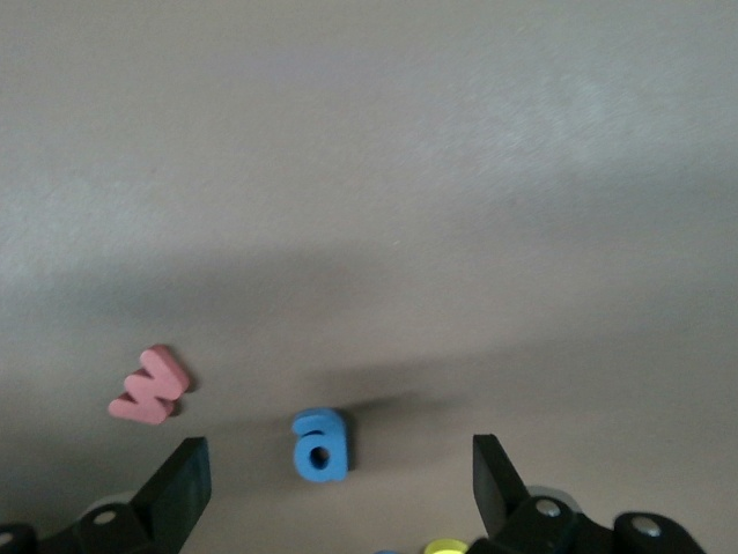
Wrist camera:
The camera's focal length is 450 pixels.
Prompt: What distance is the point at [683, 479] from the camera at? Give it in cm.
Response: 21.5

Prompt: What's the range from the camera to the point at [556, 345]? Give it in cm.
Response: 20.4

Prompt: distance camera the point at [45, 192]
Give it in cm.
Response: 19.2

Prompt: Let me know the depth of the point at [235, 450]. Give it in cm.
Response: 21.1

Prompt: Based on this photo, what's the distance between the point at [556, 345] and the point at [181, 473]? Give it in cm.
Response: 16.2

